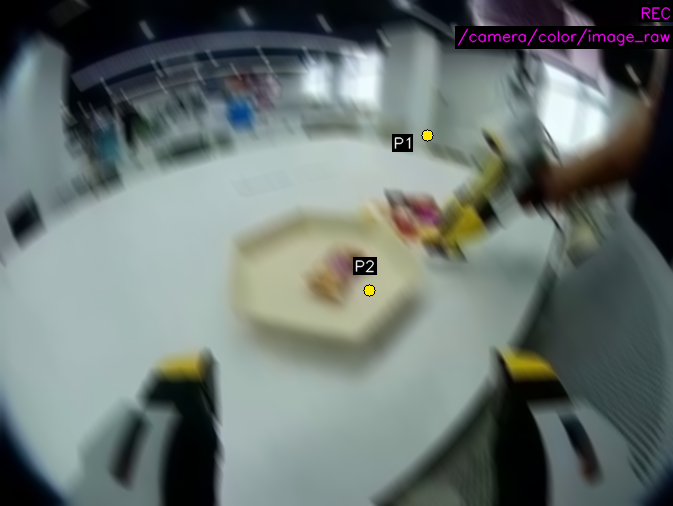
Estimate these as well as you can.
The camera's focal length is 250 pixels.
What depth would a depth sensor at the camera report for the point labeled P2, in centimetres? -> approximately 26.5cm
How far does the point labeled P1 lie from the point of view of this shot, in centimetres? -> approximately 409.4cm
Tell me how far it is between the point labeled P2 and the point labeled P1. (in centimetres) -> approximately 474.5cm
